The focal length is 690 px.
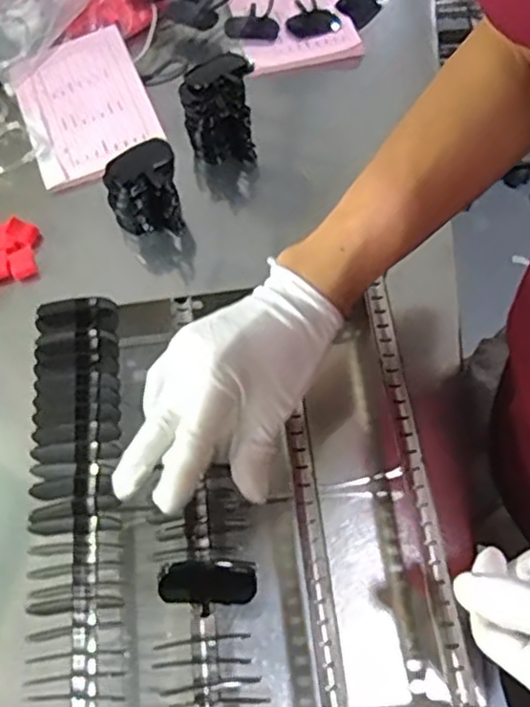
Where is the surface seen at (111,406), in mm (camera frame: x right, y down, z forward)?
(-106, 36, 472)

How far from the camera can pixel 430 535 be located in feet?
1.485

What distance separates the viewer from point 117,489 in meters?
0.425

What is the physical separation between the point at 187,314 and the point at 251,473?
0.520ft

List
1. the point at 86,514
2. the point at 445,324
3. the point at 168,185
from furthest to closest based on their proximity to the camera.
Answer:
the point at 445,324
the point at 168,185
the point at 86,514

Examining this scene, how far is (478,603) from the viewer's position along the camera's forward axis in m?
0.377

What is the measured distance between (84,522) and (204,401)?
0.468 feet

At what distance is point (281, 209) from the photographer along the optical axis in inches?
62.59

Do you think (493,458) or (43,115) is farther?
(43,115)

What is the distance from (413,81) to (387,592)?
1329 mm

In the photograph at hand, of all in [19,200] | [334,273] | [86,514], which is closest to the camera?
[334,273]

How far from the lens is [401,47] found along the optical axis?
1487 mm

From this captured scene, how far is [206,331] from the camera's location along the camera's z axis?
0.407 metres

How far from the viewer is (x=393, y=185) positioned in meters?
0.424

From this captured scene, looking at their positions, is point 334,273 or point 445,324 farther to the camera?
point 445,324

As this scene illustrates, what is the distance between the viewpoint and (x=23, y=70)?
716 mm

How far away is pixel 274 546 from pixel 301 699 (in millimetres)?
102

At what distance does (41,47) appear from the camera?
2.314 ft

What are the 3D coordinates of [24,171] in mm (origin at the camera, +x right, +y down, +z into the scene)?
(-235, -178, 665)

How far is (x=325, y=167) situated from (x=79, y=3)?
939 millimetres

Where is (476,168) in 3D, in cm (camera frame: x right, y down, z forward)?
(13.2, -11.6, 42.8)

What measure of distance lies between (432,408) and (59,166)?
16.63 inches

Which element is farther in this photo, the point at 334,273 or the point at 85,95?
the point at 85,95
